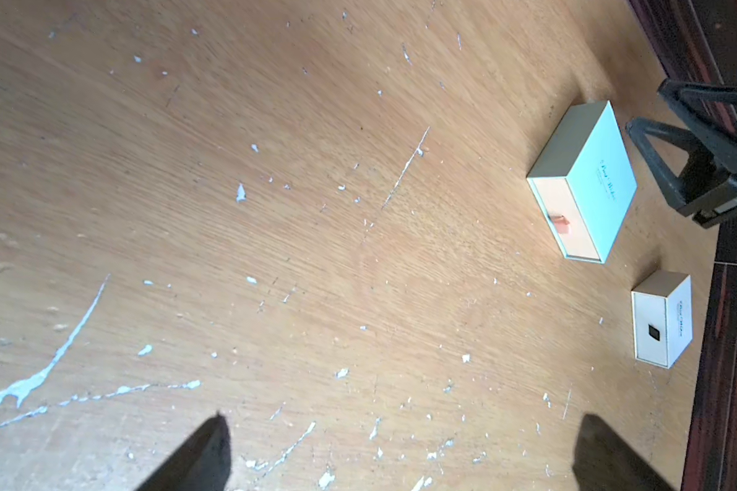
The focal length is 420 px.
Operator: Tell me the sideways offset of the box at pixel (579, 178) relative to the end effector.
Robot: Estimate: 15.1 cm right.
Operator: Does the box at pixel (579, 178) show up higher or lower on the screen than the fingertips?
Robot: In the picture, the box at pixel (579, 178) appears higher than the fingertips.
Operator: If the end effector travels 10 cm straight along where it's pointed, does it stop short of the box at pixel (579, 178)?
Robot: Yep
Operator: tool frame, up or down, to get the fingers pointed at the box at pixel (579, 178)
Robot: Move the gripper down.
